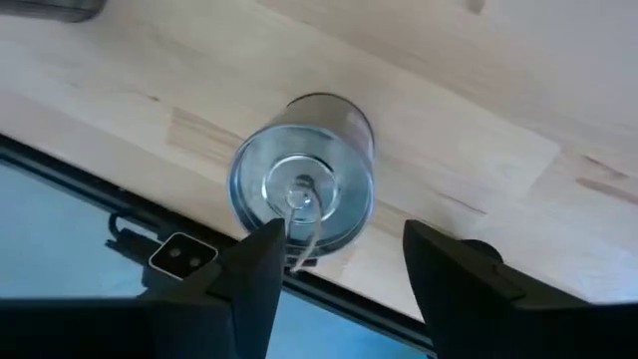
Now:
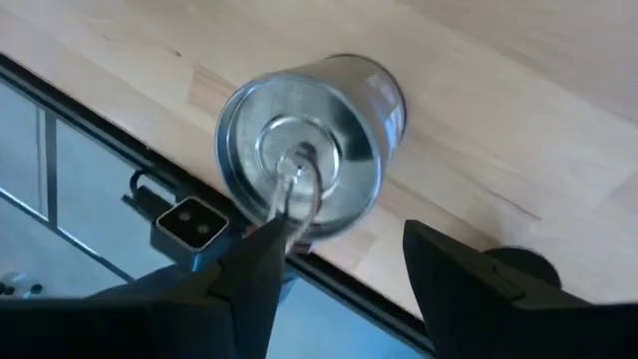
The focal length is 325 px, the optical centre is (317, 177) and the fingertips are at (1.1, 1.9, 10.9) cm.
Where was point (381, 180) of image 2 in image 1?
[373, 198]
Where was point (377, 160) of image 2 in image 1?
[370, 182]
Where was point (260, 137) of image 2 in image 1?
[266, 175]
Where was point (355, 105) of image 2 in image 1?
[347, 142]
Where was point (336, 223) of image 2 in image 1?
[337, 240]
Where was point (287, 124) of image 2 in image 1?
[290, 161]
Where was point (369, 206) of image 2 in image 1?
[366, 221]
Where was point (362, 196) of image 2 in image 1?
[358, 213]
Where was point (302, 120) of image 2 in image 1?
[303, 157]
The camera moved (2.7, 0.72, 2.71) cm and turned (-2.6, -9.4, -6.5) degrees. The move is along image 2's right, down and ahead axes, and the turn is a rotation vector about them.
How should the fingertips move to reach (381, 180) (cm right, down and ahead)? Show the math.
Match in image 1: (373, 198)
Lens distortion: small
Corrected for the turn = (373, 198) rotated by (2.6, 9.4, 6.5) degrees = (428, 193)
Parallax in x = 428 - 381 = 47 px
Pixels from centre = 428 - 317 = 111 px
Depth = (focal length * move right - pixels from centre * move ahead) / parallax = (325 * 2.7 - 111 * 2.71) / 47 = (877.5 - 300.81) / 47 = 576.69 / 47 = 12.3 cm
Right of the camera = (x - centre x) * depth / focal length = (381 - 317) * 12.3 / 325 = 2.4 cm
Down from the camera = (y - centre y) * depth / focal length = (180 - 177) * 12.3 / 325 = 0.1 cm
From the fingertips = (right, down, depth) - fingertips = (2.4, 0.1, 12.3) - (1.1, 1.9, 10.9) = (1.3, -1.8, 1.4) cm
Would the fingertips close on that exact spot? no
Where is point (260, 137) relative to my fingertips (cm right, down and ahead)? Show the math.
Match in image 1: (266, 175)
Lens distortion: small
Corrected for the turn = (266, 175) rotated by (2.6, 9.4, 6.5) degrees = (321, 158)
Parallax in x = 321 - 260 = 61 px
Pixels from centre = 321 - 317 = 4 px
Depth = (focal length * move right - pixels from centre * move ahead) / parallax = (325 * 2.7 - 4 * 2.71) / 61 = (877.5 - 10.84) / 61 = 866.66 / 61 = 14.2 cm
Right of the camera = (x - centre x) * depth / focal length = (260 - 317) * 14.2 / 325 = -2.5 cm
Down from the camera = (y - centre y) * depth / focal length = (137 - 177) * 14.2 / 325 = -1.7 cm
From the fingertips = (right, down, depth) - fingertips = (-2.5, -1.7, 14.2) - (1.1, 1.9, 10.9) = (-3.6, -3.6, 3.3) cm
Would the fingertips close on that exact spot? no
